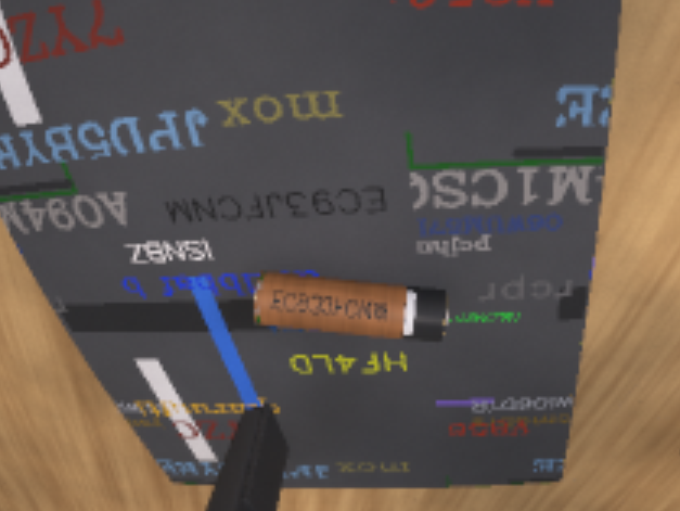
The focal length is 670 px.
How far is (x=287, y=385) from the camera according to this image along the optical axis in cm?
21.9

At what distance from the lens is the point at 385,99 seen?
14.4 centimetres

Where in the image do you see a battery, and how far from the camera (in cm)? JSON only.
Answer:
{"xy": [349, 307], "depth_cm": 17.2}

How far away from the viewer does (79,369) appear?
256 mm

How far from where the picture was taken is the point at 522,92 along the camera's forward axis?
0.14 metres

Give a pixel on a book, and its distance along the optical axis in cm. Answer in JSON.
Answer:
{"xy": [300, 96], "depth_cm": 14.6}

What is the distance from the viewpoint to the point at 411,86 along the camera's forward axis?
141 millimetres

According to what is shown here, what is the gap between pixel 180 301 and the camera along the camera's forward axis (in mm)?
197

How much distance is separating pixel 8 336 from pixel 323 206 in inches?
6.30

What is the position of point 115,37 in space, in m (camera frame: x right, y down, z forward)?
(-0.052, -0.048, 0.141)

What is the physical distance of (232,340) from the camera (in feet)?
0.68

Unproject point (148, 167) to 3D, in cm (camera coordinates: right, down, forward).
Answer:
(-4.9, -2.2, 16.4)

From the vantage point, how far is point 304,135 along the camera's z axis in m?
0.15
